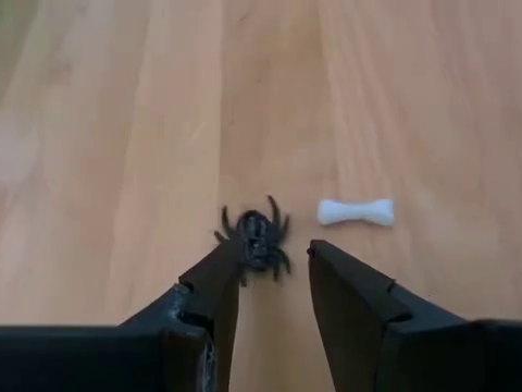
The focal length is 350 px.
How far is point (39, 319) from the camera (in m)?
0.142
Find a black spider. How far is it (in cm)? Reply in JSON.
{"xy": [255, 239], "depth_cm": 12.5}
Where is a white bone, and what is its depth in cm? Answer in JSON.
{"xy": [357, 212], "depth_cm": 12.0}
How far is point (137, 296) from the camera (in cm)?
13.3
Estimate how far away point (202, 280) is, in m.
0.076
